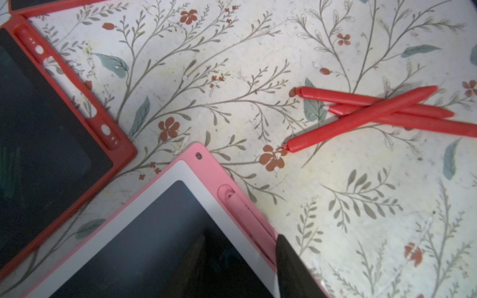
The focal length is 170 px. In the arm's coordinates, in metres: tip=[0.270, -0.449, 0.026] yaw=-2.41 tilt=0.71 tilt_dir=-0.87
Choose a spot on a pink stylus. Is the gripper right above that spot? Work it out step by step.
Pink stylus: pixel (241, 206)
Going straight down, the gripper lands at: (238, 240)
Offset right in the picture ≈ 0.002 m
Offset up in the picture ≈ 0.017 m
Picture right, in the arm's axes = (cos(yaw), sin(yaw)) = (cos(-2.41), sin(-2.41)) = (-0.744, -0.668)
Picture up, in the arm's axes = (-sin(yaw), cos(yaw)) = (0.668, -0.744)
Move = offset right × picture right + offset up × picture up = 0.002 × (-0.744, -0.668) + 0.017 × (0.668, -0.744) = (0.010, -0.014) m
Target = tip + move = (0.270, -0.449) + (0.010, -0.014) = (0.280, -0.463) m
Length of the move = √(0.010² + (-0.014)²) = 0.017 m
Lined up (within 0.02 m)? 0.017 < 0.02, so yes
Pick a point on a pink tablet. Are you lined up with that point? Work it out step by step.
Pink tablet: pixel (204, 158)
Going straight down, the gripper lands at: (238, 240)
Offset right in the picture ≈ -0.022 m
Offset up in the picture ≈ 0.046 m
Picture right, in the arm's axes = (cos(yaw), sin(yaw)) = (cos(-2.41), sin(-2.41)) = (-0.744, -0.668)
Picture up, in the arm's axes = (-sin(yaw), cos(yaw)) = (0.668, -0.744)
Move = offset right × picture right + offset up × picture up = -0.022 × (-0.744, -0.668) + 0.046 × (0.668, -0.744) = (0.047, -0.020) m
Target = tip + move = (0.270, -0.449) + (0.047, -0.020) = (0.317, -0.469) m
Length of the move = √(0.047² + (-0.020)²) = 0.051 m
Lined up (within 0.02 m)? 0.051 ≥ 0.02, so no
